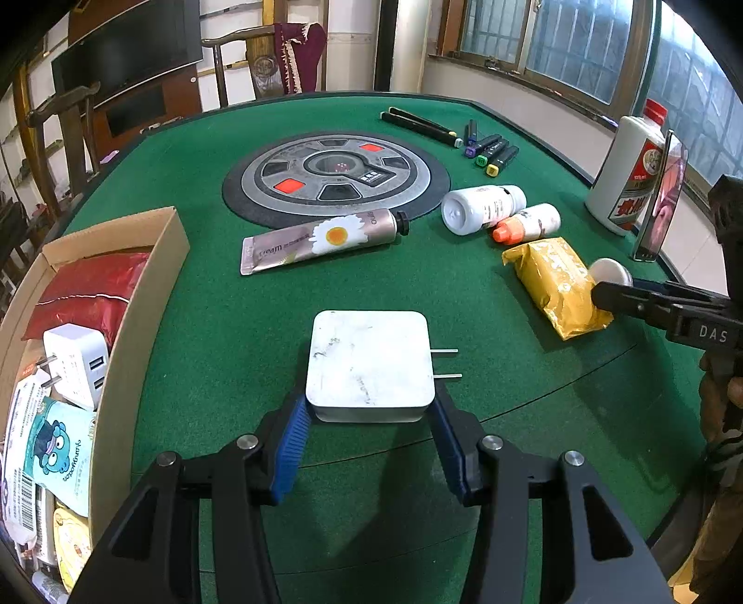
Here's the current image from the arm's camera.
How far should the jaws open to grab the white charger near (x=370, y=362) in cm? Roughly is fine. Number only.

5

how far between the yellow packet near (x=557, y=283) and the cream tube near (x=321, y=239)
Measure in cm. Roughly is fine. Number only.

15

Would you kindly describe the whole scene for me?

A black gripper holds a white plug-in charger above a green-topped table with a round panel set into its middle. Around it are a tube with a daisy on it, small bottles, markers, a shiny gold packet, a large white bottle with a red cap and a cardboard box of assorted items. Wooden chairs, a dark screen and windows can be seen in the background, and another black gripper reaches in from the right.

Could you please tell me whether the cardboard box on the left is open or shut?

It is open.

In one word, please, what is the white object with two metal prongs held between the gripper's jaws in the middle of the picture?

Charger

